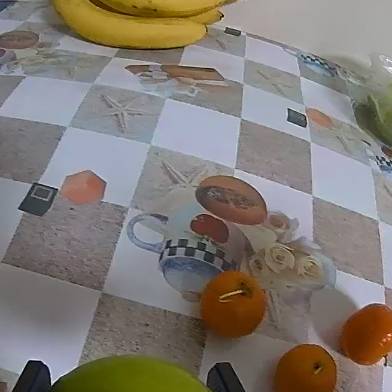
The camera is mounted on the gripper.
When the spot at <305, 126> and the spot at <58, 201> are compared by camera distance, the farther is the spot at <305, 126>.
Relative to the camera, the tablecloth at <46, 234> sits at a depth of 9 in.
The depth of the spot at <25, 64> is 13 in.
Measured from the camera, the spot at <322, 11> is 16 in away.
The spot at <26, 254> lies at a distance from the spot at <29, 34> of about 11 in.
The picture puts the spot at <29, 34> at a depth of 14 in.
